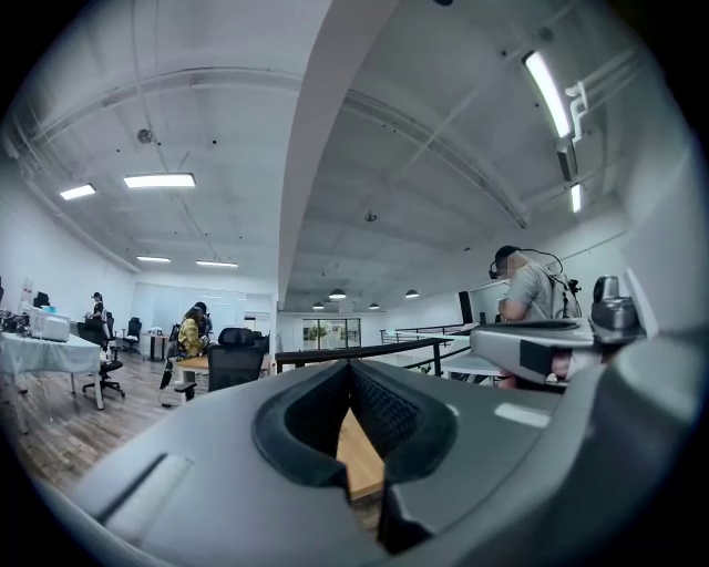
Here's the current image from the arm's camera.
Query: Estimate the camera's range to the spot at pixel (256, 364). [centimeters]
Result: Roughly 132 centimeters from the viewpoint.
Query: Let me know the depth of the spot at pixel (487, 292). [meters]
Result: It's about 5.68 meters away.
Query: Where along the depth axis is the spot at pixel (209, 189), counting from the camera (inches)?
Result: Its depth is about 96 inches.
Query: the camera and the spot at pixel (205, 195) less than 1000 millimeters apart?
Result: no
